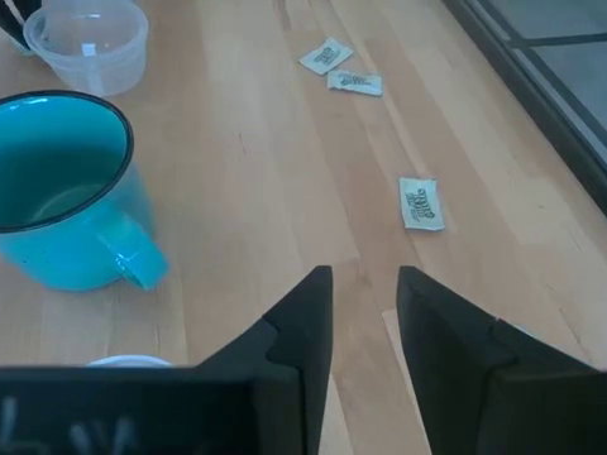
Seen from the camera, pixel 369,182 lies at a depth of 37 cm.
In camera coordinates, pixel 436,123 has a depth of 42 cm.
The camera depth at pixel 306,293 is 9 cm.
Pixel 454,29 has a depth from the camera of 52 cm.
From the look of it, pixel 441,133 is 41 cm from the camera.
From where the picture was taken, pixel 508,24 is about 235 cm away.
Pixel 18,62 lies at roughly 44 cm from the camera.
